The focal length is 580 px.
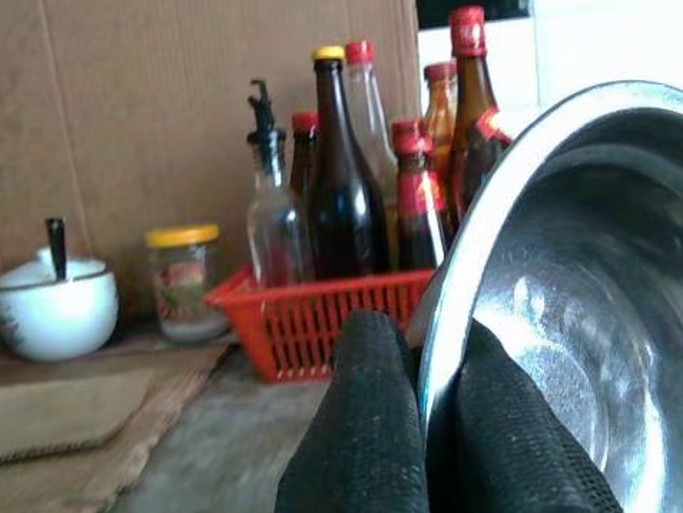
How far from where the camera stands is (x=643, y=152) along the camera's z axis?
0.430 feet

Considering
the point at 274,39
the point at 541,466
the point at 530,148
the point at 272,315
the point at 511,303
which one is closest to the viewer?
the point at 541,466

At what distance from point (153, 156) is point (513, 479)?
0.682m

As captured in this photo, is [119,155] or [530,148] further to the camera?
[119,155]

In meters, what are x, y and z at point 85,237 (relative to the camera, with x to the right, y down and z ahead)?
(-0.306, -0.023, 0.707)

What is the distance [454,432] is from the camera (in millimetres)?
73

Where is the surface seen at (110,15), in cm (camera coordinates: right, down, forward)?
(-25.5, -26.6, 66.3)

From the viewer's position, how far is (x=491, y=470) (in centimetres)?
6.1

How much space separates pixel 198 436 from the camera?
403 millimetres

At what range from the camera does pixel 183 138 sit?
2.228 feet

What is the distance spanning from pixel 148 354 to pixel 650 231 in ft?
1.797

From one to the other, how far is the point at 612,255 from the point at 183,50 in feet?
2.000

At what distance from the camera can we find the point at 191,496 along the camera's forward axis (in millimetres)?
323

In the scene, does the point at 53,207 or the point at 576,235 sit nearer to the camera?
the point at 576,235

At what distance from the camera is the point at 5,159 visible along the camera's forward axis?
0.698m

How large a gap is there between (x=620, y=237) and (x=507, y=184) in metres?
0.084

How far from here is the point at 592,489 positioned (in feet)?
0.194

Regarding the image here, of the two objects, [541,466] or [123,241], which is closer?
[541,466]

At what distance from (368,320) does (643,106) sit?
0.226ft

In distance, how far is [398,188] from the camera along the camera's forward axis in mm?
487

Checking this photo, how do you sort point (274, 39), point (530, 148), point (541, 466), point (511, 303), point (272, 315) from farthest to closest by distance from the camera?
point (274, 39) > point (272, 315) > point (511, 303) > point (530, 148) > point (541, 466)

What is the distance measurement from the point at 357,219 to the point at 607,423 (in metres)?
0.353

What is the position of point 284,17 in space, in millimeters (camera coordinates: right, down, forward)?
(-63, -262, 652)
